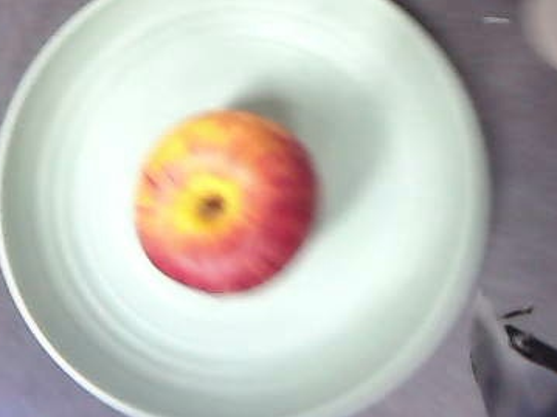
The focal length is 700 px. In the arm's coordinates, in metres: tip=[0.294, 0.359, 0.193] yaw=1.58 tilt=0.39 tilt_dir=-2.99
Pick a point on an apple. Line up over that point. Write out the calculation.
Apple: at (225, 202)
Going straight down, the gripper lands at: (251, 272)
Gap right in the picture ≈ -0.010 m
Gap up in the picture ≈ 0.025 m
Picture right, in the arm's axes = (cos(yaw), sin(yaw)) = (cos(1.58), sin(1.58)) = (-0.009, 1.000)
Picture up, in the arm's axes = (-sin(yaw), cos(yaw)) = (-1.000, -0.009)
Move = gap right · picture right + gap up · picture up = -0.010 · (-0.009, 1.000) + 0.025 · (-1.000, -0.009) = (-0.025, -0.010) m
New position = tip + move = (0.294, 0.359) + (-0.025, -0.010) = (0.269, 0.349) m
Length of the move = √((-0.025)² + (-0.010)²) = 0.027 m
Lined up before the move (within 0.02 m)? 0.027 ≥ 0.02, so no
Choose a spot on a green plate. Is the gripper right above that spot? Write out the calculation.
Green plate: at (84, 89)
Going straight down, the gripper lands at: (251, 272)
Gap right in the picture ≈ -0.074 m
Gap up in the picture ≈ 0.073 m
Picture right, in the arm's axes = (cos(yaw), sin(yaw)) = (cos(1.58), sin(1.58)) = (-0.009, 1.000)
Picture up, in the arm's axes = (-sin(yaw), cos(yaw)) = (-1.000, -0.009)
Move = gap right · picture right + gap up · picture up = -0.074 · (-0.009, 1.000) + 0.073 · (-1.000, -0.009) = (-0.072, -0.075) m
New position = tip + move = (0.294, 0.359) + (-0.072, -0.075) = (0.222, 0.284) m
Length of the move = √((-0.072)² + (-0.075)²) = 0.104 m
Lined up (within 0.02 m)? 0.104 ≥ 0.02, so no
